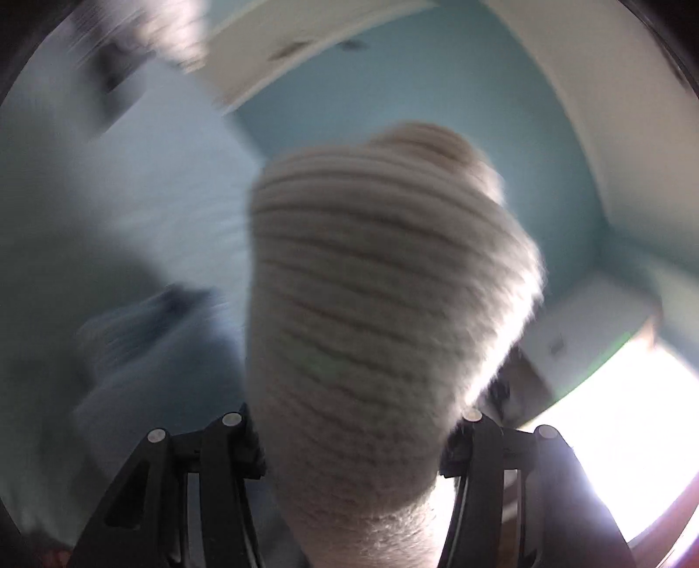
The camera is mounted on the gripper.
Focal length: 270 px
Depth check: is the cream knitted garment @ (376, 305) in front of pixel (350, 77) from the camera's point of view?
yes
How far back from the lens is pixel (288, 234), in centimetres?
about 6.8 cm
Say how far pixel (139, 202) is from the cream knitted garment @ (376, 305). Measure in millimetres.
about 347 mm
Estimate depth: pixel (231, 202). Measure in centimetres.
about 46.4 cm
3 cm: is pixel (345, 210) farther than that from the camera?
yes
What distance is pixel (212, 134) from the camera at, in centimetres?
about 52.6 cm
